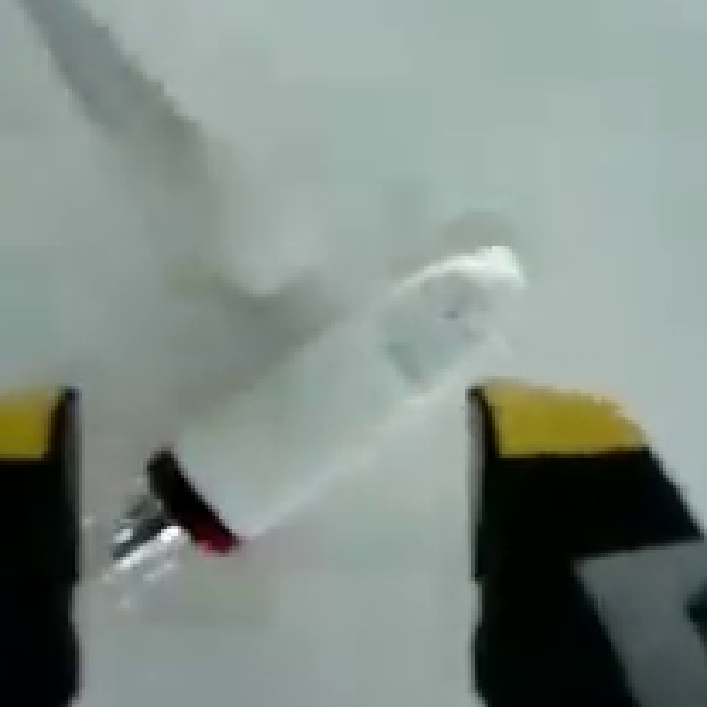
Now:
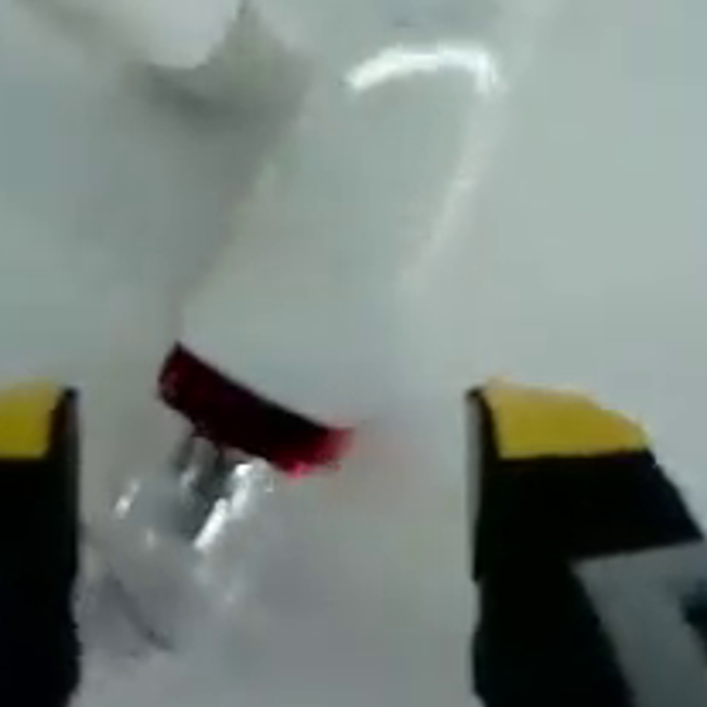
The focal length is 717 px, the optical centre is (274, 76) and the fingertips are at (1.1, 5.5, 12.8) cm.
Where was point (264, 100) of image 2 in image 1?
[288, 306]
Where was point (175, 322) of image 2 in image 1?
[172, 429]
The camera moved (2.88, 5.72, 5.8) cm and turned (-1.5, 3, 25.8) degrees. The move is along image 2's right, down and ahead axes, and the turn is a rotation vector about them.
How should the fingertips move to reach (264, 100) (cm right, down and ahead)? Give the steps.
Match in image 1: (288, 306)
Lens distortion: small
With the camera's turn undone = (288, 306) rotated by (1.5, -3, -25.8) degrees = (345, 265)
Disparity in y = 265 − 100 = 165 px
Pixels from centre = 265 − 76 = 189 px
Depth = (focal length × move down − pixels from centre × move ahead) / disparity = (717 × 5.72 − 189 × 5.8) / 165 = (4101.24 − 1096.2) / 165 = 3005.04 / 165 = 18.2 cm
Right of the camera = (x − centre x) × depth / focal length = (264 − 274) × 18.2 / 717 = -0.3 cm
Down from the camera = (y − centre y) × depth / focal length = (100 − 76) × 18.2 / 717 = 0.6 cm
From the fingertips = (right, down, depth) − fingertips = (-0.3, 0.6, 18.2) − (1.1, 5.5, 12.8) = (-1.4, -4.9, 5.4) cm
If I closed now, would that point be between the fingertips? no
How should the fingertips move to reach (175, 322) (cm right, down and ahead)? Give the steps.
Match in image 1: (172, 429)
Lens distortion: too large to triangulate
Depth by eye ≈ 16.1 cm
Right of the camera ≈ -2.3 cm
Down from the camera ≈ 5.8 cm
From the fingertips = (right, down, depth) − fingertips = (-2.3, 5.8, 16.1) − (1.1, 5.5, 12.8) = (-3.4, 0.3, 3.3) cm
If I closed now, would that point be between the fingertips? no
